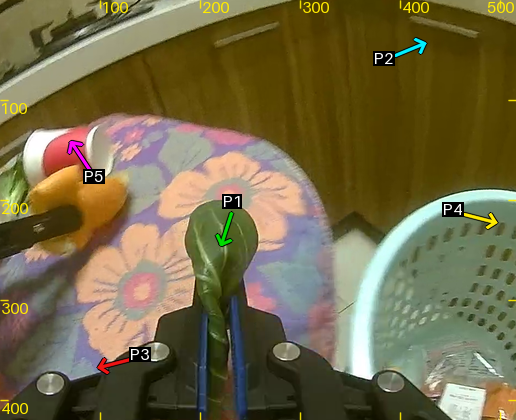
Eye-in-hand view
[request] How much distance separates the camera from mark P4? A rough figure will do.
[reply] 268mm
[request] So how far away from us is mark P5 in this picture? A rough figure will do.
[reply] 279mm
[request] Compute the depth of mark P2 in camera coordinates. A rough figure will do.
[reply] 521mm
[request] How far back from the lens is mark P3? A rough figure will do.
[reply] 166mm
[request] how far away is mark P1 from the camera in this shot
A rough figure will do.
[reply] 108mm
